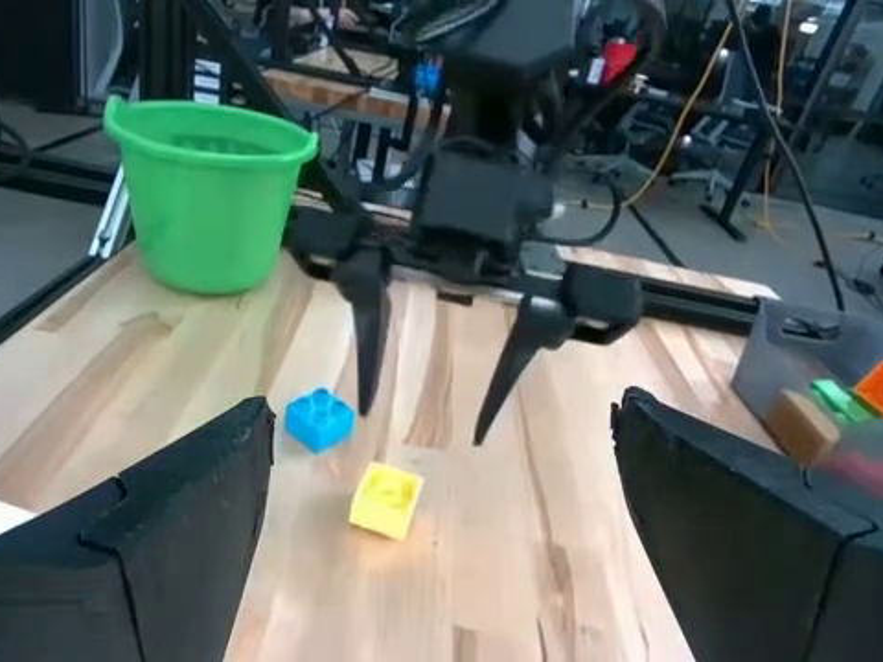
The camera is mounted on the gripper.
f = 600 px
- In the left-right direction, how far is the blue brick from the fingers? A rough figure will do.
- left: 2 inches
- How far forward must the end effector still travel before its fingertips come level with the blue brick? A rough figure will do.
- 9 inches
